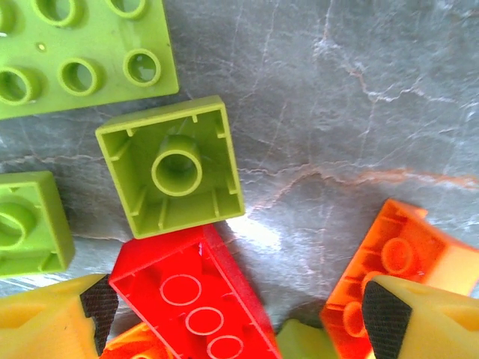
**To line up the gripper with the orange brick at (x=389, y=258), which way, left or right, should the orange brick at (x=389, y=258) be moved in the camera's view?**
left

**In pixel coordinates with the origin at the top-left and y increasing downward, which has the smaller y value: the hollow-side-up green square at (x=171, y=176) or the orange brick at (x=389, y=258)?**
the hollow-side-up green square

**To decrease the gap between the orange brick at (x=389, y=258) and the upside-down red brick at (x=188, y=300) by moving only the orange brick at (x=389, y=258), do I sweep it right or left in the image?**
left

**Would the part of the green plate at (x=83, y=52) be in the half of this photo touching the neighbouring image if the neighbour went on the right?**
no

